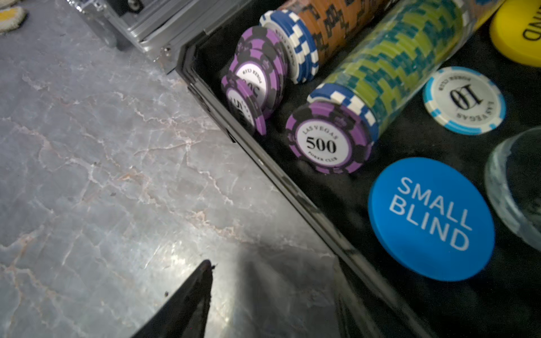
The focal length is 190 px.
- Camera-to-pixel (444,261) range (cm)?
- 8.3 cm
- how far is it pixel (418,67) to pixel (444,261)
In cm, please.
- 9.8 cm
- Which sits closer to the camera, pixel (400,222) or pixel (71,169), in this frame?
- pixel (400,222)
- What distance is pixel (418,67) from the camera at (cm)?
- 11.1 cm
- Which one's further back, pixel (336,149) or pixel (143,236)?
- pixel (143,236)
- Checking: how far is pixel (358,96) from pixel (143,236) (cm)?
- 15.6 cm
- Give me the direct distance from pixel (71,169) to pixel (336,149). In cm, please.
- 20.1 cm
